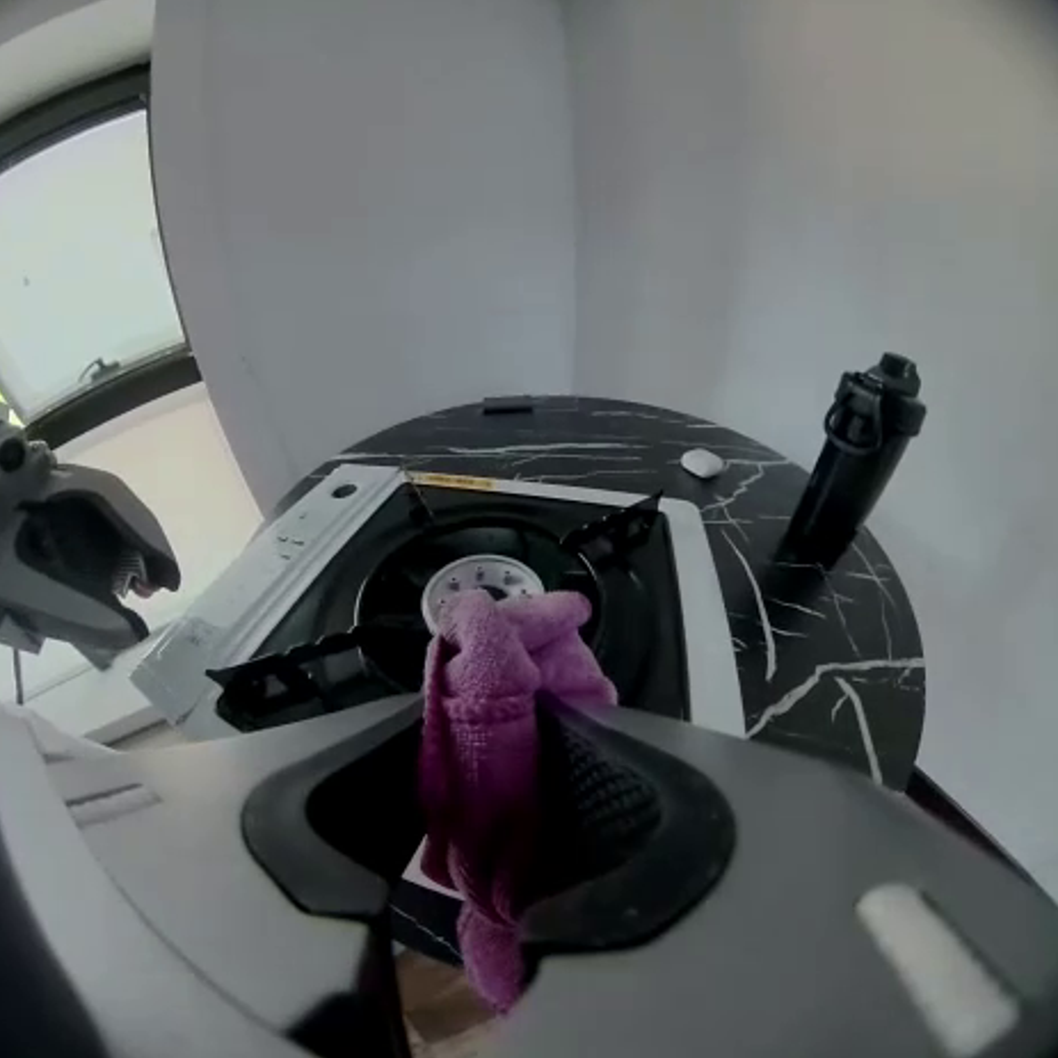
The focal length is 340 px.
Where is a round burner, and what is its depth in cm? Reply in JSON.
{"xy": [499, 576], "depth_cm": 20.3}
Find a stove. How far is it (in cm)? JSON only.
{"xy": [321, 618], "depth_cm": 18.0}
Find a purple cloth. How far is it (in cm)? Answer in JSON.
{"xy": [494, 654], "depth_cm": 9.6}
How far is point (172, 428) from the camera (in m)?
0.787
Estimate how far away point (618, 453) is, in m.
0.483
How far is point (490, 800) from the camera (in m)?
0.079
